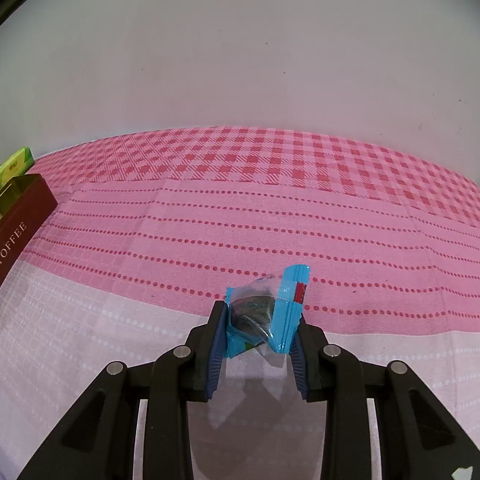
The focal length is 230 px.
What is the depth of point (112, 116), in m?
0.30
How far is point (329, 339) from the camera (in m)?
0.12
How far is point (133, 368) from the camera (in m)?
0.07
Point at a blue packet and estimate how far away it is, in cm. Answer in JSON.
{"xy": [264, 309], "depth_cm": 10.2}
